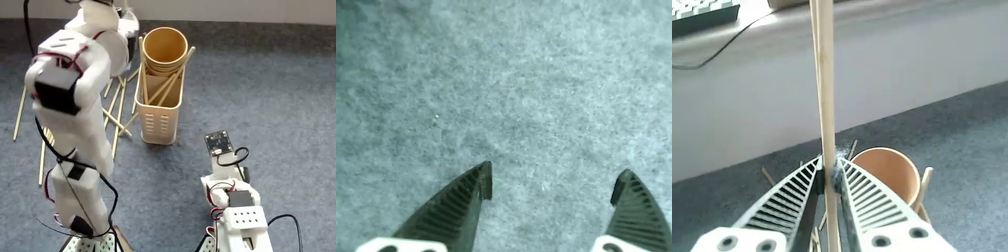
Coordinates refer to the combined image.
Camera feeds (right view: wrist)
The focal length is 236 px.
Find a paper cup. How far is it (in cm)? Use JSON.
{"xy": [890, 173], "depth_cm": 27.8}
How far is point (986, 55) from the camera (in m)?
0.514
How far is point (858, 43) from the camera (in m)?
0.400
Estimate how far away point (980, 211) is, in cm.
38.3
